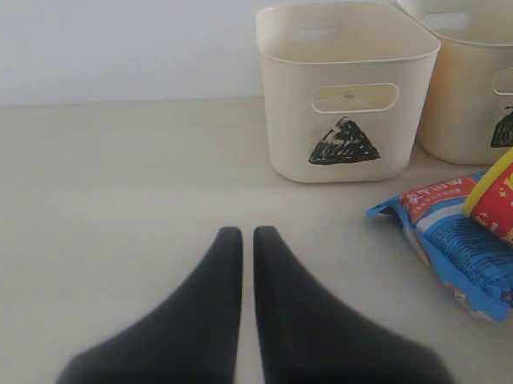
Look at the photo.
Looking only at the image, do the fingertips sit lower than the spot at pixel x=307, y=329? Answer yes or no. No.
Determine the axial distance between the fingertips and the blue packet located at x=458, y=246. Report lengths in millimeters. It's 168 mm.
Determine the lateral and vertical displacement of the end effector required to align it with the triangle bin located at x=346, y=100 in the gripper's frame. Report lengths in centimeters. You'd move 11.0 cm right and 3.8 cm down.
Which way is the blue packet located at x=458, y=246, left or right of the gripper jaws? The blue packet located at x=458, y=246? right.
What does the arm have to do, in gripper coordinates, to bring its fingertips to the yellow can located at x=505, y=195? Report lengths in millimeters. Using the gripper's own axes, the move from the fingertips to the yellow can located at x=505, y=195 is 169 mm right, 52 mm down and 158 mm forward.
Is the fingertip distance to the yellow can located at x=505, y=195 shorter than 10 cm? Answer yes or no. No
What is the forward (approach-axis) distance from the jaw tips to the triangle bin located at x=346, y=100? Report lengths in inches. 15.1 in ahead.
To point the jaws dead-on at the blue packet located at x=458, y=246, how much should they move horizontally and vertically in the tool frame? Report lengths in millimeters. Move the gripper 150 mm right and 97 mm down.
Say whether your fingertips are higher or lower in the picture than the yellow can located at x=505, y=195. The fingertips are lower in the picture.
